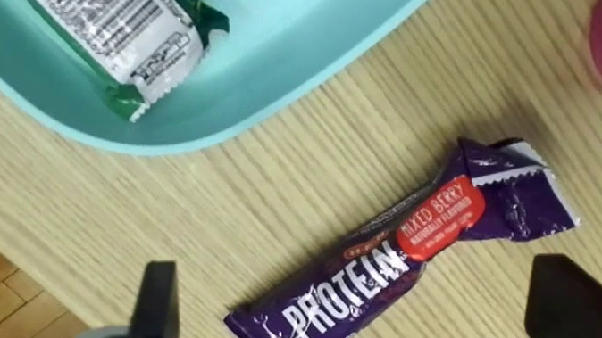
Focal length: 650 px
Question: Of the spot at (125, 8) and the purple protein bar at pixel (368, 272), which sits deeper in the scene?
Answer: the purple protein bar at pixel (368, 272)

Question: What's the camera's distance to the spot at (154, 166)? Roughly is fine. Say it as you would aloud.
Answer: ten inches

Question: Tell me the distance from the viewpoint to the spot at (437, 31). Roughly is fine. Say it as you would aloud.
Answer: ten inches

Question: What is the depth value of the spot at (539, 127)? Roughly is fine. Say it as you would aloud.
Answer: eleven inches

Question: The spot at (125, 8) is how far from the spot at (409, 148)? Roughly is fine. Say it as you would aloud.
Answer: five inches

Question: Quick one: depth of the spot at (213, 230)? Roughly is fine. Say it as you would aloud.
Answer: eleven inches

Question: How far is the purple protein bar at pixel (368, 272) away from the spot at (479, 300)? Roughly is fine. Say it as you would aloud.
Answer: three inches

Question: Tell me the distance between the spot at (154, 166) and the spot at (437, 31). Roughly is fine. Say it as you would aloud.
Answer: five inches

